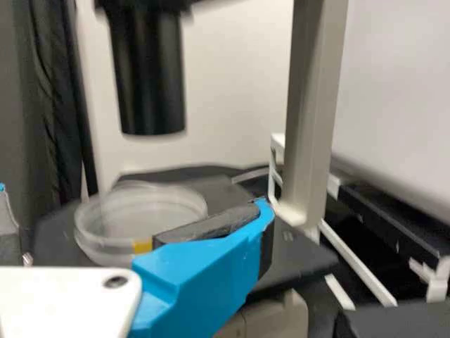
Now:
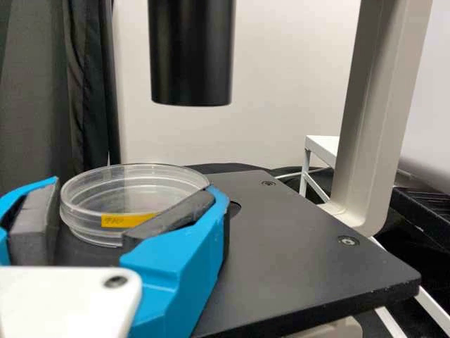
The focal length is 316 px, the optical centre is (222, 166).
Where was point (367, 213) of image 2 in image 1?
[307, 212]
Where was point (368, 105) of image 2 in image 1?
[302, 123]
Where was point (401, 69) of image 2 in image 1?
[325, 94]
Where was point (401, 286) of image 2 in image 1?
[325, 271]
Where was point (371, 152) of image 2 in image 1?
[307, 162]
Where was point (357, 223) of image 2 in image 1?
[300, 221]
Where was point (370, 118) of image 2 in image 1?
[305, 134]
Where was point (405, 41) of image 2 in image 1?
[326, 72]
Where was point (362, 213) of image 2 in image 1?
[304, 213]
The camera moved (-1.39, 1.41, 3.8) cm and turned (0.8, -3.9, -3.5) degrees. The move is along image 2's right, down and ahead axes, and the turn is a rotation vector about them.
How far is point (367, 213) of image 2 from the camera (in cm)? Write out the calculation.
Match in image 1: (307, 212)
Lens distortion: small
Without the rotation = (307, 212) rotated by (-0.8, 3.9, 3.5) degrees = (328, 223)
Shift in x = 328 - 367 = -39 px
Pixels from centre = 328 - 222 = 106 px
Depth = (focal length * move right - pixels from centre * move ahead) / shift = (316 * (-1.39) - 106 * 3.8) / (-39) = (-439.24 - 402.8) / (-39) = -842.04 / (-39) = 21.6 cm
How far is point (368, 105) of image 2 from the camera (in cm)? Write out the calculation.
Match in image 1: (302, 123)
Lens distortion: small
Without the rotation = (302, 123) rotated by (-0.8, 3.9, 3.5) degrees = (328, 132)
Shift in x = 328 - 368 = -40 px
Pixels from centre = 328 - 222 = 106 px
Depth = (focal length * move right - pixels from centre * move ahead) / shift = (316 * (-1.39) - 106 * 3.8) / (-40) = (-439.24 - 402.8) / (-40) = -842.04 / (-40) = 21.1 cm
